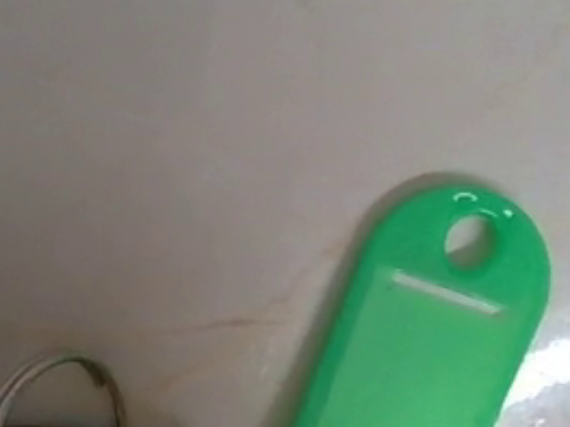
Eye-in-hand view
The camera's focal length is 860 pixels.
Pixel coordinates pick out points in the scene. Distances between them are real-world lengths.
Query: Give me the direct distance from the spot at column 302, row 118 to the spot at column 133, row 412. A rough figure will do. Answer in a sentence.
Result: The segment joining the spot at column 302, row 118 and the spot at column 133, row 412 has a length of 4 centimeters.
Query: What's the depth of the spot at column 115, row 222 in this frame? A rough figure will do. Answer in a sentence.
Result: The distance between the lens and the spot at column 115, row 222 is 9 centimeters.
Query: Where along the depth axis is the spot at column 102, row 228, counting from the camera? A rough figure will do. Answer in a sentence.
Result: The estimated depth of the spot at column 102, row 228 from the camera is 9 centimeters.
Query: How far away from the viewer does the spot at column 85, row 380 sit? A rough figure will do. Answer in a sentence.
Result: Seen from the camera, the spot at column 85, row 380 lies at a depth of 9 centimeters.
Query: Is the spot at column 133, row 412 less than 20 centimeters away from where the picture was taken? Return a boolean.
Result: True
